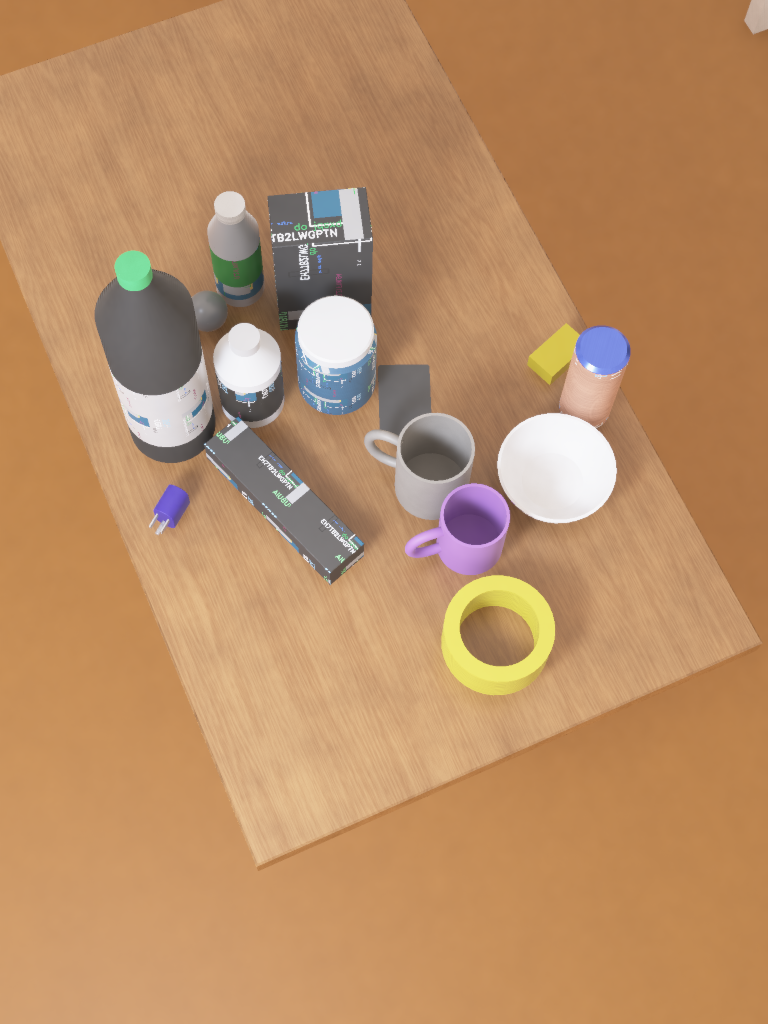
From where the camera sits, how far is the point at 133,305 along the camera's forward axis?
51.61 inches

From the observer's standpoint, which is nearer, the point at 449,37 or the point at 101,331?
the point at 101,331

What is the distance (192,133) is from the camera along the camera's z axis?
67.32 inches

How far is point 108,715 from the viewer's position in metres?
2.155

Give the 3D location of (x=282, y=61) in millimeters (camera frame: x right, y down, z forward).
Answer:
(-116, -513, 1749)

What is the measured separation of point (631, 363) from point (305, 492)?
100.3 cm

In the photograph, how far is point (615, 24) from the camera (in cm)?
262.0

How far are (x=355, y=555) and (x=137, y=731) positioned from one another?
766 millimetres

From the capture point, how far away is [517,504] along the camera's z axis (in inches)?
59.35

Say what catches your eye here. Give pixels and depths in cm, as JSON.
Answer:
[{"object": "ball", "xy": [209, 310], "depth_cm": 158.1}]

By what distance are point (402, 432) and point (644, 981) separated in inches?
37.50

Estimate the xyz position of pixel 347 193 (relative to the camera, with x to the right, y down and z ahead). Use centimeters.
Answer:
(-3.5, -30.9, 149.1)

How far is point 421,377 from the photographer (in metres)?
1.601

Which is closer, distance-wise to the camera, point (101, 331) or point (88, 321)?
point (101, 331)

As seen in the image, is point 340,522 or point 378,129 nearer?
point 340,522

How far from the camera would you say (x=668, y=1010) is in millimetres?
2021

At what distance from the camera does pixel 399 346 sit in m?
1.615

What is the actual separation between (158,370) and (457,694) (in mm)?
419
